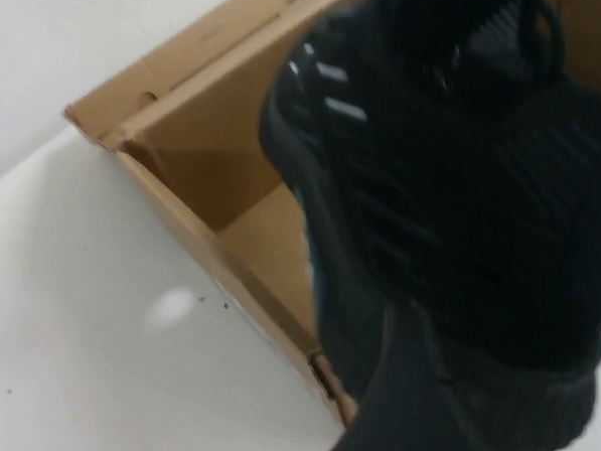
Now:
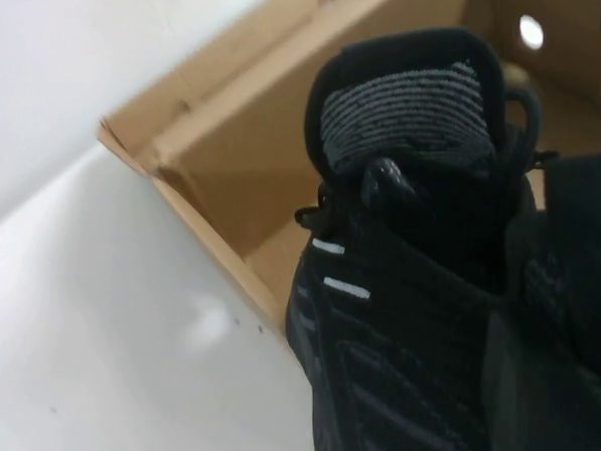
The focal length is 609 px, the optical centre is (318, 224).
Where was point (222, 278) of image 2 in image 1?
[187, 261]
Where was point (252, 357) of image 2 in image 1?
[216, 336]
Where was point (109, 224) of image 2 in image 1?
[72, 212]
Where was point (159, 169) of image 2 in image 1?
[124, 143]
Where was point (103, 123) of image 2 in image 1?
[67, 110]
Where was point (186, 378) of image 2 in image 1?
[149, 357]
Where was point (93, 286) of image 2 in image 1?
[54, 271]
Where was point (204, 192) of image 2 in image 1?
[171, 170]
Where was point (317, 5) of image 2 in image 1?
[285, 4]
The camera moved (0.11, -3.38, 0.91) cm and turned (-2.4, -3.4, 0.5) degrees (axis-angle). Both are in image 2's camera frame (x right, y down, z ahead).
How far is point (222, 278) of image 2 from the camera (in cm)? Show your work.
Match in image 1: (187, 261)
Lens distortion: small
Corrected for the turn = (187, 261) rotated by (2.4, 3.4, -0.5) degrees = (225, 236)
Disparity in y = 236 − 278 = -42 px
Pixels from centre = 236 − 224 = 12 px
Depth = (focal length × move down − pixels from centre × move ahead) / disparity = (609 × (-3.38) − 12 × 0.91) / (-42) = (-2058.42 − 10.92) / (-42) = -2069.34 / (-42) = 49.3 cm
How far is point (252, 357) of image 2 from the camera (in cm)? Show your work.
Match in image 1: (216, 336)
Lens distortion: small
Corrected for the turn = (216, 336) rotated by (2.4, 3.4, -0.5) degrees = (254, 310)
Disparity in y = 310 − 357 = -47 px
Pixels from centre = 310 − 224 = 86 px
Depth = (focal length × move down − pixels from centre × move ahead) / disparity = (609 × (-3.38) − 86 × 0.91) / (-47) = (-2058.42 − 78.26) / (-47) = -2136.68 / (-47) = 45.5 cm
